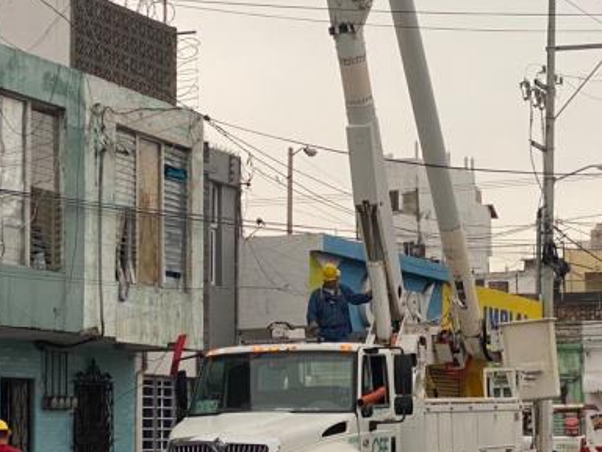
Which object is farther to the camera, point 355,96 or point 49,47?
point 49,47

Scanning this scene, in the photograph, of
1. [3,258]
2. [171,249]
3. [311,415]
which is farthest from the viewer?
[171,249]

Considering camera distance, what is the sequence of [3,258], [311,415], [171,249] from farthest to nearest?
[171,249], [3,258], [311,415]

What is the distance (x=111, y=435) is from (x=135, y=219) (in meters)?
3.50

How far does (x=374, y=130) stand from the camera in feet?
66.0

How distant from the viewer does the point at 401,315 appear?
65.9 feet

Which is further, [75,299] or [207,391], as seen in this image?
[75,299]

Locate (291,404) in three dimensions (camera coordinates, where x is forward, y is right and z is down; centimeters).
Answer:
(1781, -10, 194)

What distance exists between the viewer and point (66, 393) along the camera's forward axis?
24.4m

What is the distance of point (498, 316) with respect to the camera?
48.2 m

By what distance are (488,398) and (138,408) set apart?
767 centimetres

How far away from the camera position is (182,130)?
86.9ft

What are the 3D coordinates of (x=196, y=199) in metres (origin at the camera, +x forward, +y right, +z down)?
(26.82, -1.71, -0.44)

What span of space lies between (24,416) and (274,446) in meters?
7.99

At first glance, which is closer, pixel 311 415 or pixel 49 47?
pixel 311 415

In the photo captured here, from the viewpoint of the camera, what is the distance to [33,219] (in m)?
22.8

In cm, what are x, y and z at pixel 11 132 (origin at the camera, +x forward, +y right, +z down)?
(2229, -392, -127)

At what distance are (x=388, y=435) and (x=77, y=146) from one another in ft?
25.0

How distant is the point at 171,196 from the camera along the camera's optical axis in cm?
2637

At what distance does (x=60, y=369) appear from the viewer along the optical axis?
24.3 metres

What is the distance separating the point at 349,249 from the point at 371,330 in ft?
57.9

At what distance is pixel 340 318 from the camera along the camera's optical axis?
19568 mm

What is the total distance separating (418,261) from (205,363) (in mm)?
22436
